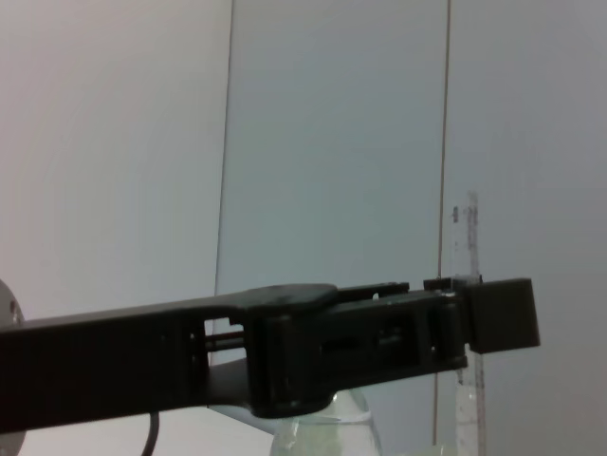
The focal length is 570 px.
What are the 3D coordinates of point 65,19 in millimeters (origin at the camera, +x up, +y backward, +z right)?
(245, -676, -284)

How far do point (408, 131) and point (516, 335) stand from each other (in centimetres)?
49.1

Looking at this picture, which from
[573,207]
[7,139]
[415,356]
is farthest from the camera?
[7,139]

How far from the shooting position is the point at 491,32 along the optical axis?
1.682 ft

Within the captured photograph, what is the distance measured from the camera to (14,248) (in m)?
0.649

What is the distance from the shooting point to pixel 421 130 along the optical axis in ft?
1.842

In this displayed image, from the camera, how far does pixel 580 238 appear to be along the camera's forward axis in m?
0.441

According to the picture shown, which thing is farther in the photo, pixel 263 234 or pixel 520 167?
pixel 263 234

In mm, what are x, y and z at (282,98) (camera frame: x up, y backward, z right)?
(167, -731, -35)

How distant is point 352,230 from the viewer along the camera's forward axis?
62.1cm

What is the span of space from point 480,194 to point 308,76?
0.936 feet

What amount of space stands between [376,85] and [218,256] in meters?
0.344

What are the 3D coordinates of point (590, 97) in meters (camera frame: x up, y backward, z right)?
(0.101, -0.444, 0.215)

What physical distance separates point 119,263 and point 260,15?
0.377 m

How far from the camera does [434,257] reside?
53.8 cm

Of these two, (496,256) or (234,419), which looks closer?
(496,256)

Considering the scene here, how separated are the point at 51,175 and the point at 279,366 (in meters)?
0.657

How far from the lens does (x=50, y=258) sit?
26.56 inches

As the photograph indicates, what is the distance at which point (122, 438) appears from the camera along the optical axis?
2.185 feet

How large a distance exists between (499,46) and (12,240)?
54.5 centimetres

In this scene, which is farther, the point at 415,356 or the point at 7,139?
the point at 7,139

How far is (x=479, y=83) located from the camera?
0.518m

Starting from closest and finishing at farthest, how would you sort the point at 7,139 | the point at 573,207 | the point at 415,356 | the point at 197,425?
the point at 415,356 → the point at 573,207 → the point at 7,139 → the point at 197,425
